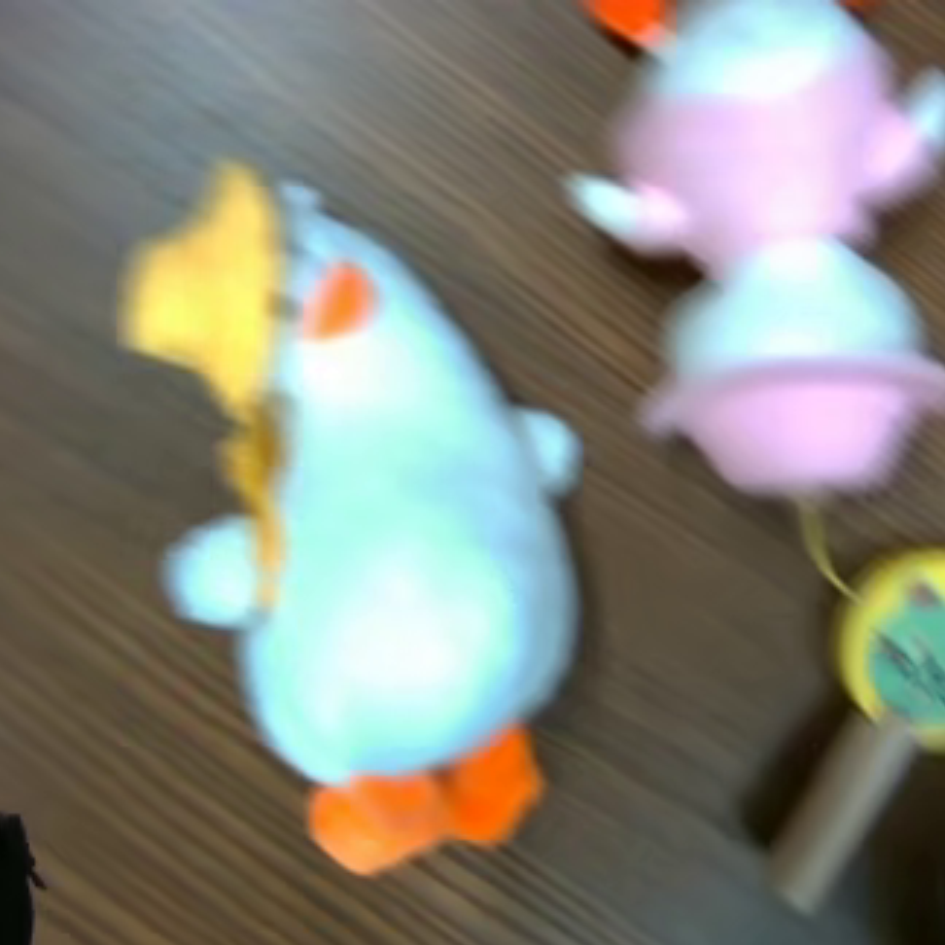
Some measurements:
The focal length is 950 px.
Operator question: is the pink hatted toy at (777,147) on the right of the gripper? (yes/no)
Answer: yes
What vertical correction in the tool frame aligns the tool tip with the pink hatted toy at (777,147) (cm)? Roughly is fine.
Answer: 6 cm up
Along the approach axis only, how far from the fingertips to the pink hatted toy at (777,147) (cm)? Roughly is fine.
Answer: about 13 cm
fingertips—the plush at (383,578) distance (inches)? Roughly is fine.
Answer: about 4 in
